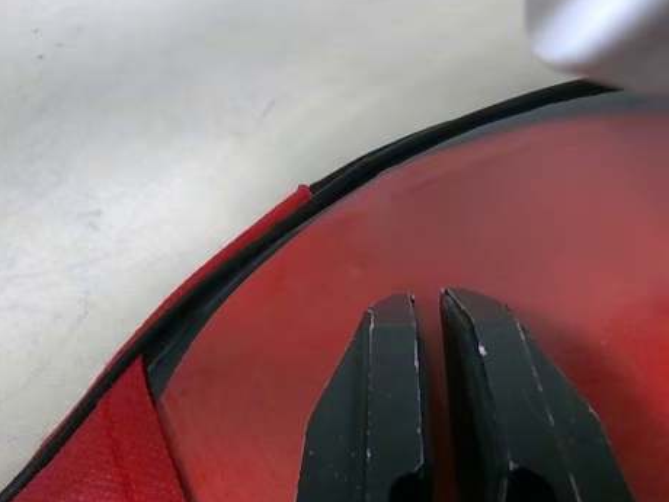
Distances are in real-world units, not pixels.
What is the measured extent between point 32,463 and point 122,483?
0.093 feet

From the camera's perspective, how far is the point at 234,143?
0.173 m

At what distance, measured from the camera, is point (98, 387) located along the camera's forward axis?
0.114 m

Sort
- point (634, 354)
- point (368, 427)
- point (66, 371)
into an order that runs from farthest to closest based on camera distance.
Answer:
point (66, 371) > point (634, 354) > point (368, 427)

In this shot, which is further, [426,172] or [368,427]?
[426,172]

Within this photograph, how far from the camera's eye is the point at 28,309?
15.2cm

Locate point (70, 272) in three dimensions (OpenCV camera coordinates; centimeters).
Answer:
(-7.1, 0.6, 15.7)

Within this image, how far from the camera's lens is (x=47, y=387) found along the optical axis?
137 millimetres

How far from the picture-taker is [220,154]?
0.171 meters

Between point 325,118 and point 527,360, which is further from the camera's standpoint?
point 325,118

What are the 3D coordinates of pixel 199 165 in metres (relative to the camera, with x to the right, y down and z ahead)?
(-0.039, -0.025, 0.171)

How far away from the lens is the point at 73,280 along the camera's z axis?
155mm

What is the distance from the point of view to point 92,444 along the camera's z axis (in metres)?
0.106

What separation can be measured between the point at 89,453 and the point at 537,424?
8.1 cm

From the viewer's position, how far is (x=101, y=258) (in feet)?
0.516

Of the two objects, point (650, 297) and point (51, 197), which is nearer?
point (650, 297)

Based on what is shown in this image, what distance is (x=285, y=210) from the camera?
0.125 metres

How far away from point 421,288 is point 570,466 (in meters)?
0.051

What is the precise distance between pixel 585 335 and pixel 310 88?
0.116 meters

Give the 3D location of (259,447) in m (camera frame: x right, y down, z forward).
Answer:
(-0.013, 0.033, 0.098)

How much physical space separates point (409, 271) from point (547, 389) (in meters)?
0.046

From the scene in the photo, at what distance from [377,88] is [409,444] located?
0.418 feet

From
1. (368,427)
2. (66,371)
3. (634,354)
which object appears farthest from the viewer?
(66,371)
